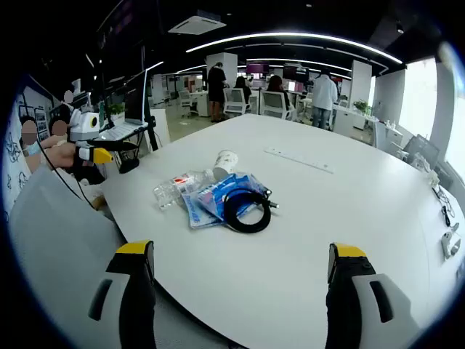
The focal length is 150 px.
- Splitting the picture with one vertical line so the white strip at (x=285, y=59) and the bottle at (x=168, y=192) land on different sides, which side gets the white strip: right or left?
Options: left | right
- right
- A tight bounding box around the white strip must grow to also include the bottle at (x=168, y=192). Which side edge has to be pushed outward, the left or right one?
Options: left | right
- left
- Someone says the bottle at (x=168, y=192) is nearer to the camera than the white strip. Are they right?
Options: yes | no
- yes
